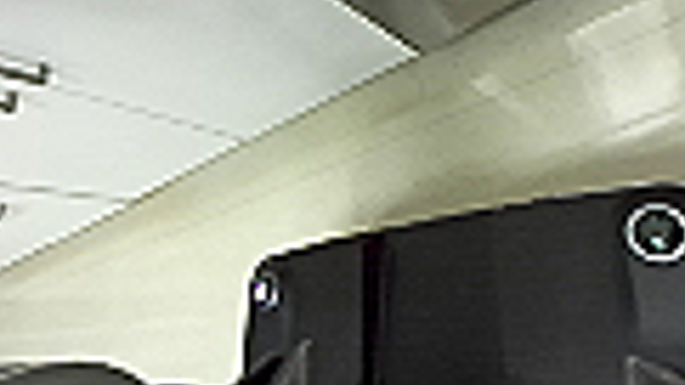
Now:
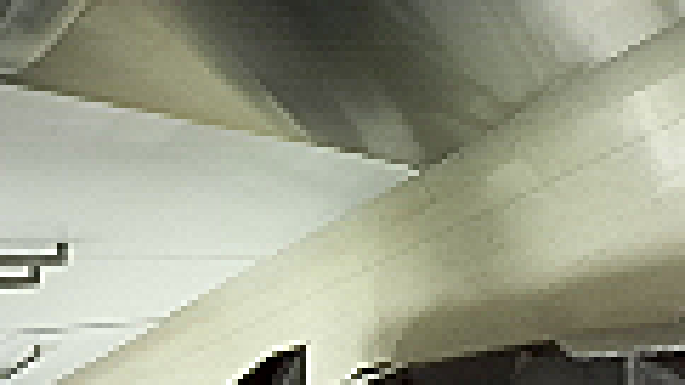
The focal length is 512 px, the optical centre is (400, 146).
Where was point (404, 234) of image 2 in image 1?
[390, 125]
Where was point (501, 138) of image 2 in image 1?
[499, 33]
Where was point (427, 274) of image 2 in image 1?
[408, 162]
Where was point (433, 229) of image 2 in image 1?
[419, 119]
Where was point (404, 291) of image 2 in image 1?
[383, 178]
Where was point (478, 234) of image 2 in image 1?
[464, 125]
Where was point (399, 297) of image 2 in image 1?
[377, 184]
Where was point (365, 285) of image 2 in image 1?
[344, 173]
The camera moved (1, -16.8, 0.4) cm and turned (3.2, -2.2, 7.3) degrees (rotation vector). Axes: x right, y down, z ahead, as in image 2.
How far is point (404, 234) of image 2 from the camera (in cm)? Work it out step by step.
Same point in image 1: (390, 125)
Lens distortion: small
Without the rotation = (390, 125) rotated by (-3.2, 2.2, -7.3) degrees = (409, 154)
Parallax in y = 154 - 234 = -80 px
Pixels from centre = 154 - 146 = 8 px
Depth = (focal length * move down - pixels from centre * move ahead) / parallax = (512 * (-16.8) - 8 * 0.4) / (-80) = (-8601.6 - 3.2) / (-80) = -8604.8 / (-80) = 107.6 cm
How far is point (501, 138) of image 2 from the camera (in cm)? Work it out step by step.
Same point in image 1: (499, 33)
Lens distortion: small
Without the rotation = (499, 33) rotated by (-3.2, 2.2, -7.3) degrees = (505, 49)
Parallax in y = 49 - 138 = -89 px
Pixels from centre = 49 - 146 = -97 px
Depth = (focal length * move down - pixels from centre * move ahead) / parallax = (512 * (-16.8) - (-97) * 0.4) / (-89) = (-8601.6 - (-38.8)) / (-89) = -8562.8 / (-89) = 96.2 cm
